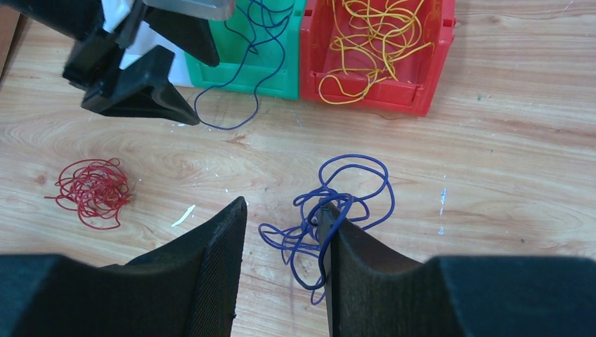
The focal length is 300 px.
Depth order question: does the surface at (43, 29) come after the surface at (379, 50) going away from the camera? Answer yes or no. yes
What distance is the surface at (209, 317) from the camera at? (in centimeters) The camera is 8.0cm from the surface at (209, 317).
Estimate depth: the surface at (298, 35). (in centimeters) Roughly 26.1cm.
